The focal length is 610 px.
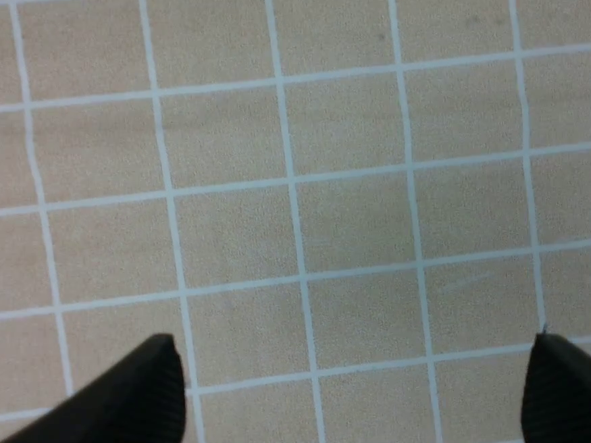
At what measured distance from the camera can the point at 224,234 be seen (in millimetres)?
243

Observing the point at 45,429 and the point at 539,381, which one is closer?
the point at 45,429

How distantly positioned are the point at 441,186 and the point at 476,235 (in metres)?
0.025

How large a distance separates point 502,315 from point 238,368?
0.109m

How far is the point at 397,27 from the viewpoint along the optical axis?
23.9cm

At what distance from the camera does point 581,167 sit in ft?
0.788

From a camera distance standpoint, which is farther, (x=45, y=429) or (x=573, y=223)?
(x=573, y=223)

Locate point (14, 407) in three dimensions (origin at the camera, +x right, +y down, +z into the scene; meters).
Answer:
(-0.109, 0.073, 0.247)

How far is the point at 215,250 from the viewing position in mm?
244

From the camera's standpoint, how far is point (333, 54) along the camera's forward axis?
239 mm

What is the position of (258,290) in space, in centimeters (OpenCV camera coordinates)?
(-1.5, 2.8, 24.5)

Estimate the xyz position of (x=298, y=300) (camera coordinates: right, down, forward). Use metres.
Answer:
(0.001, 0.032, 0.245)

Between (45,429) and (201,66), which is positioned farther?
(201,66)

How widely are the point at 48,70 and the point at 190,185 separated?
0.068 metres

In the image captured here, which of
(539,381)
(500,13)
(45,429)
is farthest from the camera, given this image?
(500,13)

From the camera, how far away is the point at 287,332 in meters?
0.245

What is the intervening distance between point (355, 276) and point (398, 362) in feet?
0.130

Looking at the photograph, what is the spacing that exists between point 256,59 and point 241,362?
120 millimetres

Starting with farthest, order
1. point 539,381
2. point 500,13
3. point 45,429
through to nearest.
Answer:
point 500,13
point 539,381
point 45,429

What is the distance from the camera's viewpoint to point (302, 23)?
0.239 meters

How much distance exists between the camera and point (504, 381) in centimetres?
24.5

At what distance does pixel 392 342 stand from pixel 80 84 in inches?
6.22

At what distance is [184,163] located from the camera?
0.242 meters
